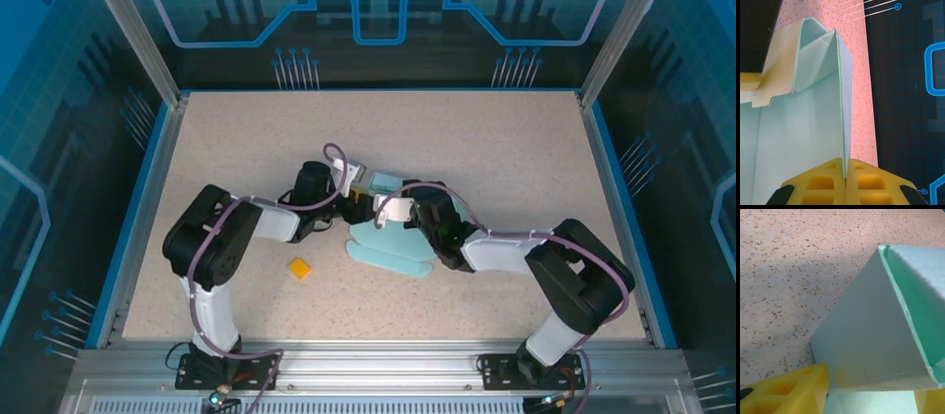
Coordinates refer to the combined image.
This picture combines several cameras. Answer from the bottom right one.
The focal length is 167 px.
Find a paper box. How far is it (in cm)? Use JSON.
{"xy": [872, 337], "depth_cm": 6.0}
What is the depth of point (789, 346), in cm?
12.5
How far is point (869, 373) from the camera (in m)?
0.064
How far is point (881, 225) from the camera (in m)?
0.281
